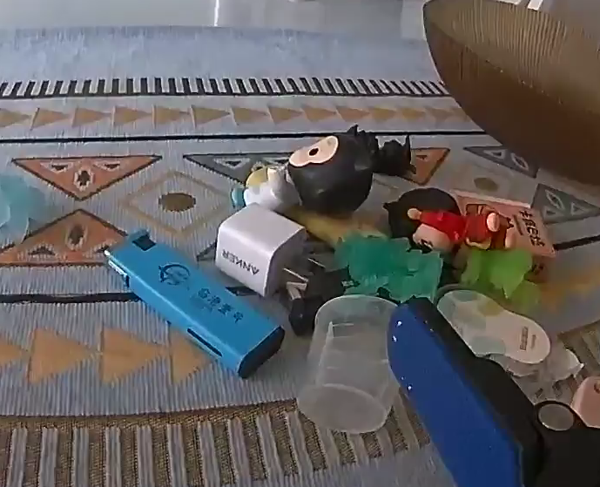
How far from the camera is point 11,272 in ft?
0.679

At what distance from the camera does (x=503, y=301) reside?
9.96 inches

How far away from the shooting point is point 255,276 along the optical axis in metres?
0.222

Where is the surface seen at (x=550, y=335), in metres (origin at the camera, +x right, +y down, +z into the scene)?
(0.124, 0.048, 0.240)

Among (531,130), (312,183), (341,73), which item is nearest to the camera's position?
(312,183)

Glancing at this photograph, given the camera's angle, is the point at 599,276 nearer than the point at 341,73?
Yes

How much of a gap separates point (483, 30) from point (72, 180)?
0.389 metres

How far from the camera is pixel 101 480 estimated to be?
0.500 feet

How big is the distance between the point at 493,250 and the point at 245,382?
0.406 ft

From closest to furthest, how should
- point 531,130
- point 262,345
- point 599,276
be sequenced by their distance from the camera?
point 262,345
point 599,276
point 531,130

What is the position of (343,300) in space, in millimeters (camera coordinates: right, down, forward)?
(16, 21, 193)

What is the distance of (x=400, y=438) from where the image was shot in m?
0.188

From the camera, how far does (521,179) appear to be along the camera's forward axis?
0.349 metres

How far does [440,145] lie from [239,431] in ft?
0.839

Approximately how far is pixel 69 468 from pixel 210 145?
0.211 meters

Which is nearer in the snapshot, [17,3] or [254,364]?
[254,364]

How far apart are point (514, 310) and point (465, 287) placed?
39 mm

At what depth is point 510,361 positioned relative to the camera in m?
0.206

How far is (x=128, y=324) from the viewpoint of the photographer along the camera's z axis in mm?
203

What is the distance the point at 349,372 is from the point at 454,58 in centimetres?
23.1

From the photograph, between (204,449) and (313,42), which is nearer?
(204,449)

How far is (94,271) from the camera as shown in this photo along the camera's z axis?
0.219m

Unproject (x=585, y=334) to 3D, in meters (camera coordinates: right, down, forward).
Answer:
(0.147, 0.051, 0.243)
